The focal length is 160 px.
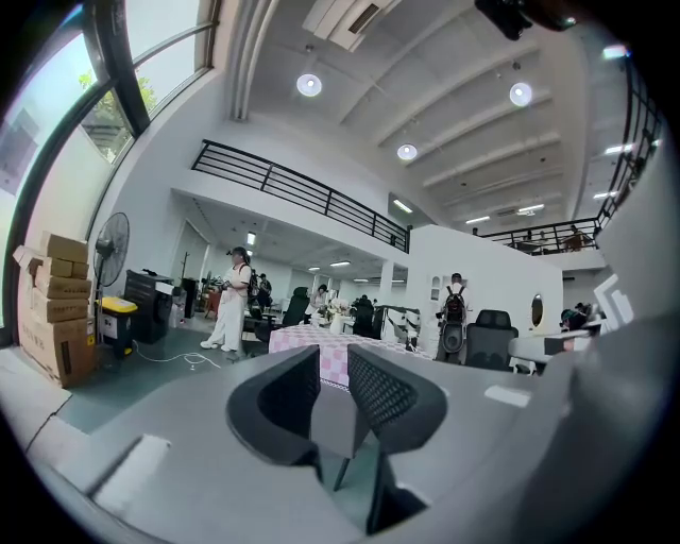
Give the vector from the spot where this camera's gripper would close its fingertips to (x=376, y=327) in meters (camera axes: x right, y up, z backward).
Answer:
(0.983, -1.355, -3.492)

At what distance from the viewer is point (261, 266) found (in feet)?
20.586

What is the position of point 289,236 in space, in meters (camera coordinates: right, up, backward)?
(-1.302, 0.928, -4.452)

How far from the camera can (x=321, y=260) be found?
6.064 metres

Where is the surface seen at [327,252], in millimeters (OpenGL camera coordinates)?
(-234, 534, -5190)

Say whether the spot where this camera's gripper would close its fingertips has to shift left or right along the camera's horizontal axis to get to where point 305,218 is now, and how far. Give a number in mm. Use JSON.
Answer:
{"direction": "left", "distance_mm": 638}

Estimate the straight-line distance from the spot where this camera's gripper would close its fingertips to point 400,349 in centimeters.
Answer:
135.4

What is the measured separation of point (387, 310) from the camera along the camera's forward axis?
3.580m

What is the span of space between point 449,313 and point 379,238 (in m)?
2.993

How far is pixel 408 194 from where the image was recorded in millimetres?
5212

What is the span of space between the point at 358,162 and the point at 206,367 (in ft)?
18.577

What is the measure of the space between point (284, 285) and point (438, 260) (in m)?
5.732

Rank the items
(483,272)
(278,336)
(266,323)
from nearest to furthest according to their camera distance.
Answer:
(278,336) → (266,323) → (483,272)

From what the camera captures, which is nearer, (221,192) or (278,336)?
(278,336)

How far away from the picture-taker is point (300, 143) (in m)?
3.530

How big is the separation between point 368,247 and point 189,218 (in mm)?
4738

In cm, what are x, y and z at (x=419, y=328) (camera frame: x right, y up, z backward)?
(207.2, -148.5, -353.4)

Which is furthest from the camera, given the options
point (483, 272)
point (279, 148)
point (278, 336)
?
point (279, 148)

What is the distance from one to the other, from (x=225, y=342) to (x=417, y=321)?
13.846ft

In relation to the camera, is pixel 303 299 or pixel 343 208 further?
pixel 343 208

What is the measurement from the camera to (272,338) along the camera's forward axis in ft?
3.804

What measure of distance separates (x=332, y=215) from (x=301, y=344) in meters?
3.359

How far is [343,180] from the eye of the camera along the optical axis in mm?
4135

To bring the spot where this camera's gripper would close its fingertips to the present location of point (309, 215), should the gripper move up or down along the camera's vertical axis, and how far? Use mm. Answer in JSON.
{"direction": "up", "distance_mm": 1221}

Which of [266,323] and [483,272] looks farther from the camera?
[483,272]

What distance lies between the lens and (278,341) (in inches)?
44.84

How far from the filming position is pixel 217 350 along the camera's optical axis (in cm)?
194.0
